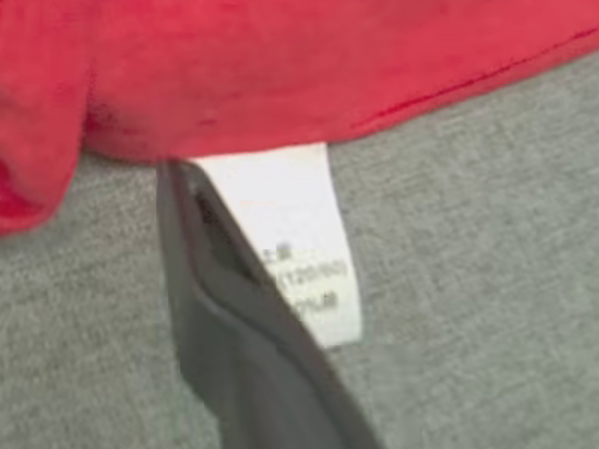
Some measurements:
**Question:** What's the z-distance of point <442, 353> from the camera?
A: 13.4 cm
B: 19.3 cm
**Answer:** A: 13.4 cm

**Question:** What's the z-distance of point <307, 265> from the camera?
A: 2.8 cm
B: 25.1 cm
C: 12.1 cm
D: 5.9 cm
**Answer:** C: 12.1 cm

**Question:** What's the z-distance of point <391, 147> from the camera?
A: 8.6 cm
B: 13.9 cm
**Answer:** B: 13.9 cm

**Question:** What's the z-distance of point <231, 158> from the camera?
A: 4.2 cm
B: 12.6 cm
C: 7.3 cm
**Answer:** B: 12.6 cm

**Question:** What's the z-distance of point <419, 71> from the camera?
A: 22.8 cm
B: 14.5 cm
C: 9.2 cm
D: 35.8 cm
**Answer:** B: 14.5 cm

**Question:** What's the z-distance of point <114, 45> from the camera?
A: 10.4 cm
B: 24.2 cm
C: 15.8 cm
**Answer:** A: 10.4 cm

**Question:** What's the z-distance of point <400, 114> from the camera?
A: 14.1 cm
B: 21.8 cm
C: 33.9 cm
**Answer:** A: 14.1 cm

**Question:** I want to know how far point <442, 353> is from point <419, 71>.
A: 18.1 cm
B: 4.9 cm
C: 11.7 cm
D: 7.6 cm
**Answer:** B: 4.9 cm

